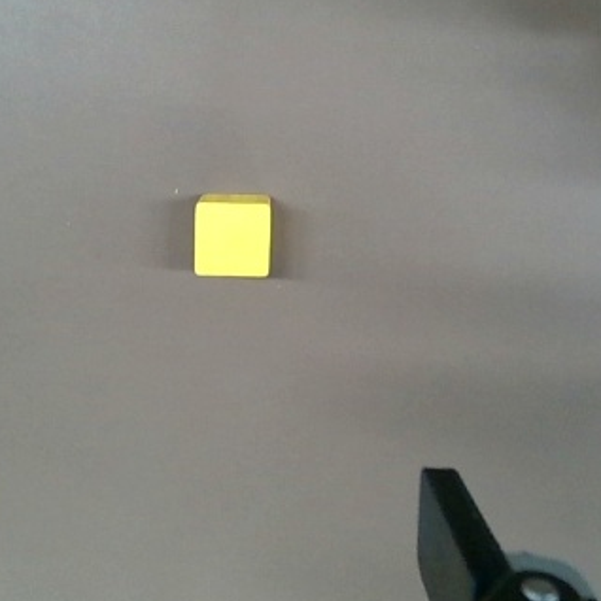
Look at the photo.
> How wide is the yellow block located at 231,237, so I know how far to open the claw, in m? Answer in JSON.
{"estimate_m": 0.053}
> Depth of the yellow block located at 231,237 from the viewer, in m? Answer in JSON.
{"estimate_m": 0.486}
